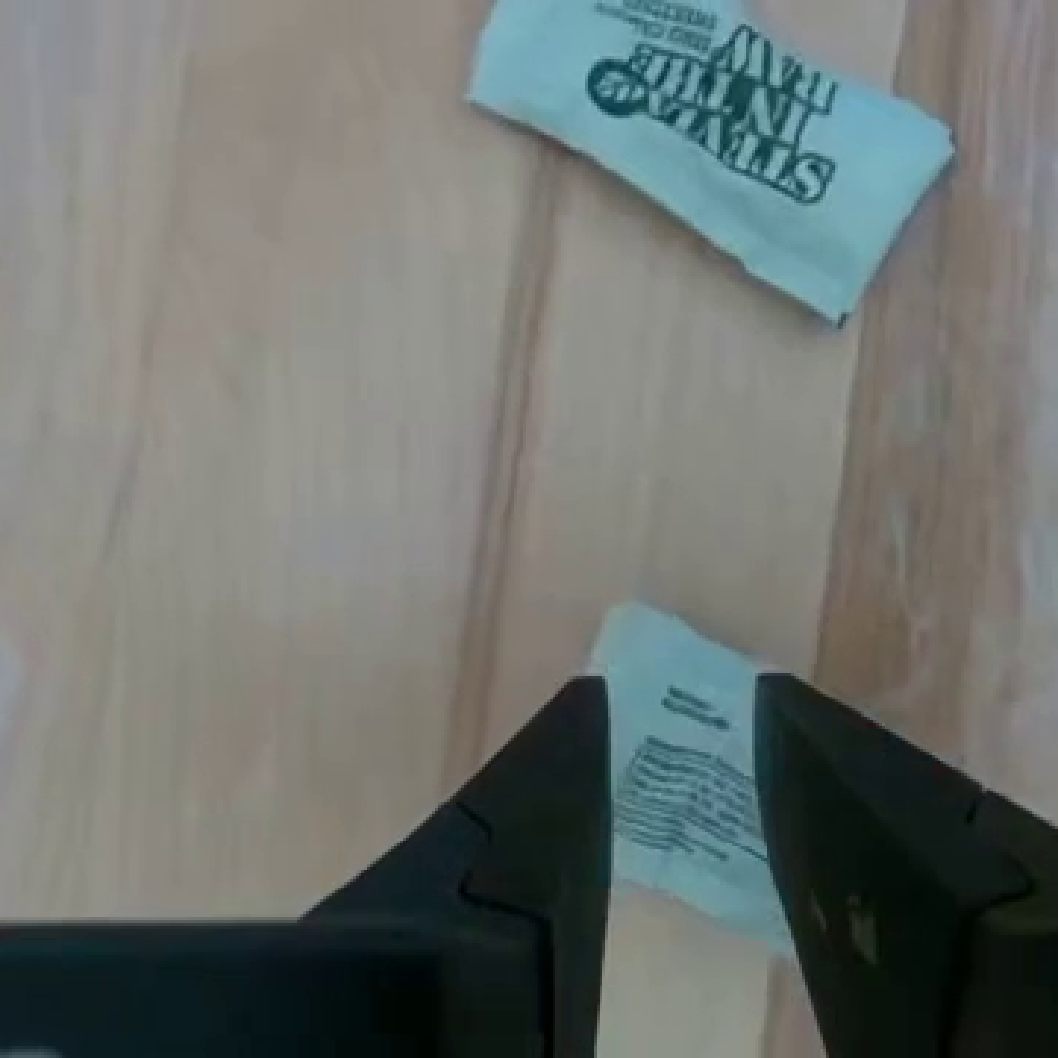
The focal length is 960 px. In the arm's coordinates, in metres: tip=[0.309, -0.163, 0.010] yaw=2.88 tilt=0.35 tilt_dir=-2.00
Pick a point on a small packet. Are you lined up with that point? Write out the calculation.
Small packet: pixel (777, 151)
Going straight down, the gripper lands at: (666, 694)
Gap right in the image ≈ 0.013 m
Gap up in the image ≈ 0.066 m
Image right, in the arm's axes = (cos(yaw), sin(yaw)) = (cos(2.88), sin(2.88)) = (-0.966, 0.259)
Image up, in the arm's axes = (-sin(yaw), cos(yaw)) = (-0.259, -0.966)
Move = gap right × image right + gap up × image up = 0.013 × (-0.966, 0.259) + 0.066 × (-0.259, -0.966) = (-0.030, -0.060) m
Goal = tip + move = (0.309, -0.163) + (-0.030, -0.060) = (0.279, -0.223) m
Length of the move = √((-0.030)² + (-0.060)²) = 0.067 m
Lined up (within 0.02 m)? 0.067 ≥ 0.02, so no
